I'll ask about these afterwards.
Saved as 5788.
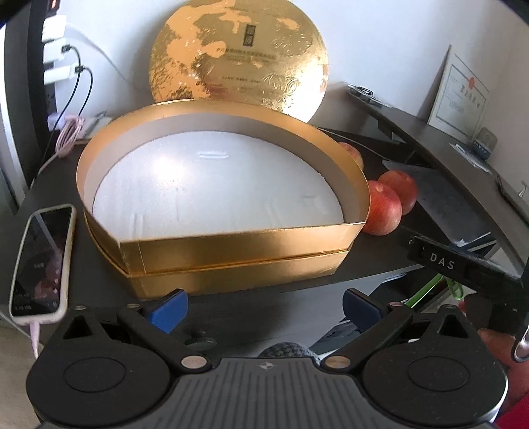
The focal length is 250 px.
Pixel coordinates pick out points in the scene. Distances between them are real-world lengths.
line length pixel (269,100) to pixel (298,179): 0.195 meters.
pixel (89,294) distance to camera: 0.190 meters.
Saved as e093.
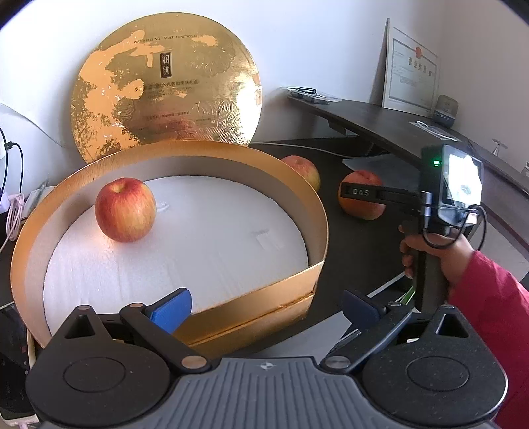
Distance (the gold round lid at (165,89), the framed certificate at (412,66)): 0.817 meters.
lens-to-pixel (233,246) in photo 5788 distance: 0.191 meters.
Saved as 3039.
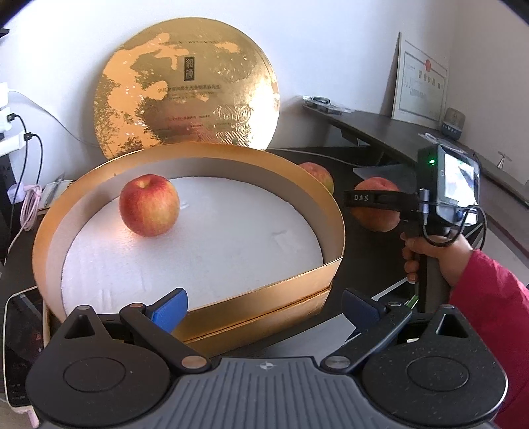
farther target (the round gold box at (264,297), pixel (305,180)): Pixel (305,180).
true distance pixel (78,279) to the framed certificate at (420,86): 1.073 meters.
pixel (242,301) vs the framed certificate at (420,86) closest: Pixel (242,301).
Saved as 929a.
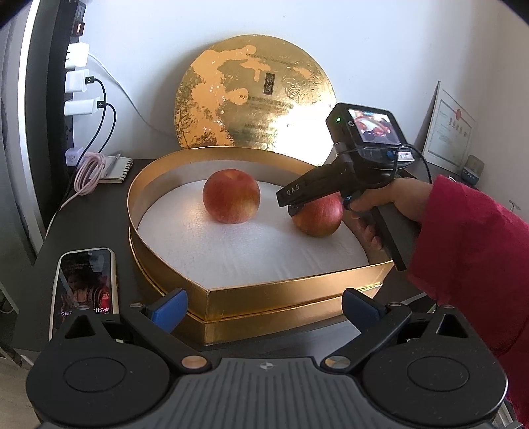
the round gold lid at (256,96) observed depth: 0.445 meters.
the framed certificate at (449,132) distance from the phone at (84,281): 1.181 meters.
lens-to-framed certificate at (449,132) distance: 0.741 meters.
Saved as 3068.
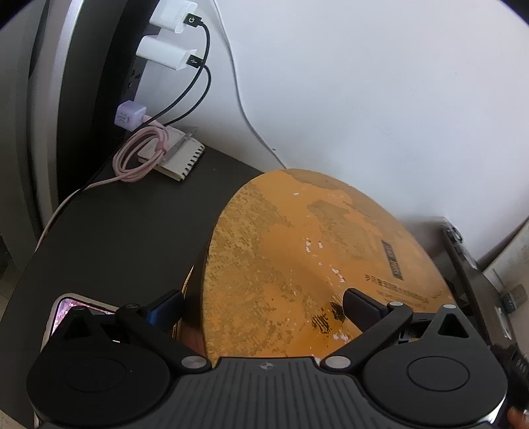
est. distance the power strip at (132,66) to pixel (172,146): 0.139 meters.
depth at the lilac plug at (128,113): 0.256 meters.
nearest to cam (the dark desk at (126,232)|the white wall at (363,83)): The dark desk.
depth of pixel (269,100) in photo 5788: 0.446 meters.
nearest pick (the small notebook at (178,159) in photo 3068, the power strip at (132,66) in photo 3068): The power strip.
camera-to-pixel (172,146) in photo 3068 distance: 0.330 meters.
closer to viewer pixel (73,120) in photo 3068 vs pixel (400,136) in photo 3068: Pixel (73,120) in photo 3068.
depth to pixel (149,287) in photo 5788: 0.193 meters.
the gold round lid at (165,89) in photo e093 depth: 0.349 meters.
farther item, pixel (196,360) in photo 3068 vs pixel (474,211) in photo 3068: Pixel (474,211) in photo 3068.
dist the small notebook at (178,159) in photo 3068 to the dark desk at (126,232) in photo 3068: 0.146 meters.
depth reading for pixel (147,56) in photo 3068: 0.212 meters.
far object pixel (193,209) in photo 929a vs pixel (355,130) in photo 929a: Pixel (193,209) in photo 929a.
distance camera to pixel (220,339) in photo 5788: 0.318 meters.
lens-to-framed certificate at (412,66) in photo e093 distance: 0.615 meters.
